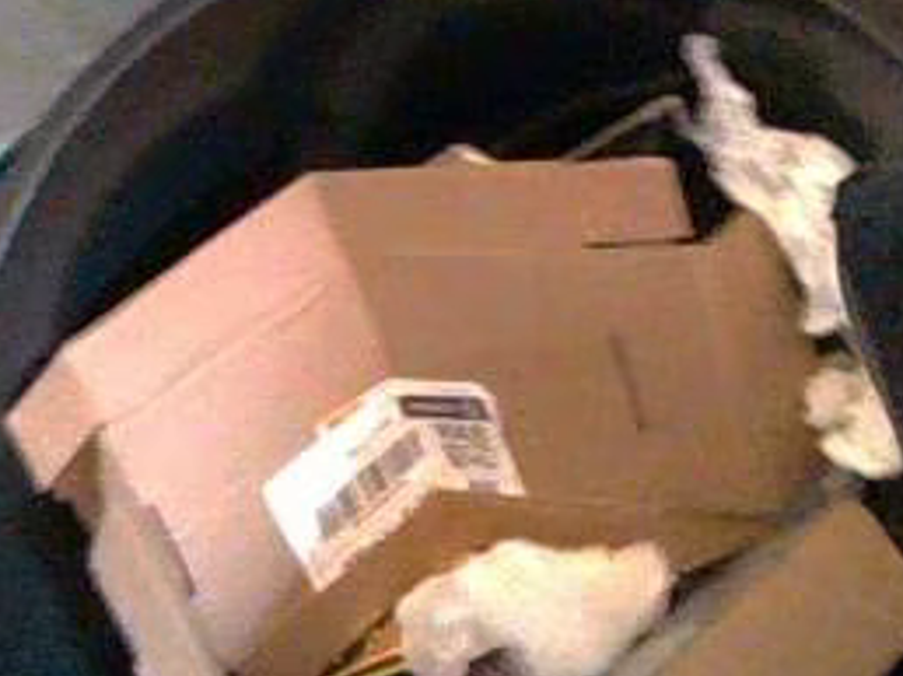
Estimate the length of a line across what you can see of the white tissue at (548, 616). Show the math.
Physical size: about 8.7 cm
Edges: (397, 612), (659, 619)
Size in pixels = sqrt((659 - 397)^2 + (619 - 612)^2) = 262 px
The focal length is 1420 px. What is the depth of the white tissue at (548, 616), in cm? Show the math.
Depth = focal length * physical size / size in pixels = 1420 * 8.7 / 262 = 47.2 cm
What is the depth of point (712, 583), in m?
0.45
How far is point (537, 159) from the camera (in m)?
0.46
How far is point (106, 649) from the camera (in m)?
0.40
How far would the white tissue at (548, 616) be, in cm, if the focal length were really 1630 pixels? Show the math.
Depth = focal length * physical size / size in pixels = 1630 * 8.7 / 262 = 54.1 cm
